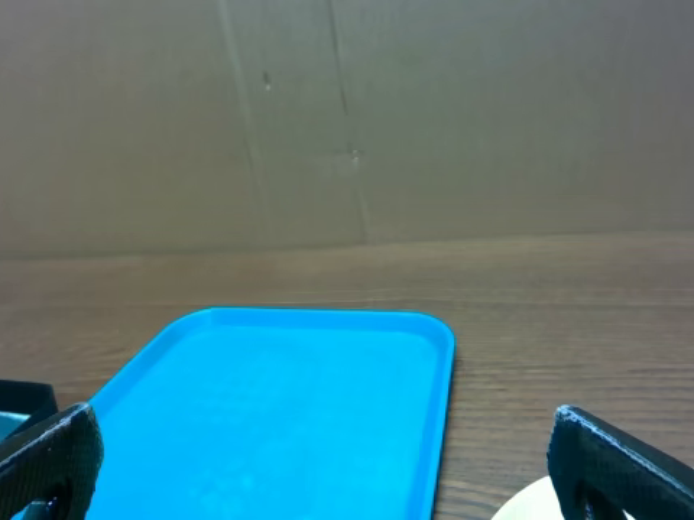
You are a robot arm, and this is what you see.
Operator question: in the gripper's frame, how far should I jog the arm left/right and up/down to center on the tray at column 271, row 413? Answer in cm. 4.2 left, 19.4 down
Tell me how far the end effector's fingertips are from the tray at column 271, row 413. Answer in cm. 29.1
